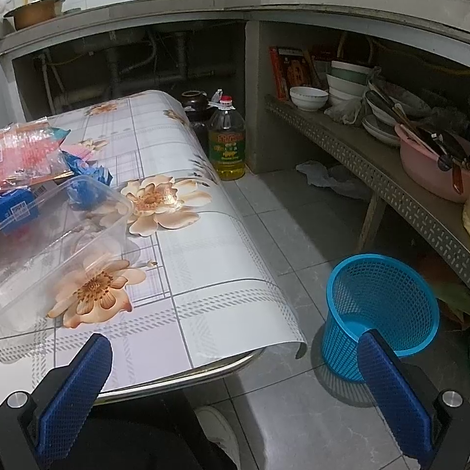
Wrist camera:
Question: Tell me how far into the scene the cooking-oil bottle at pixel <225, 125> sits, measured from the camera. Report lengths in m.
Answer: 1.096m.

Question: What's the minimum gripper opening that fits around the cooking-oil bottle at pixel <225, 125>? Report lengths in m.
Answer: 0.145m.

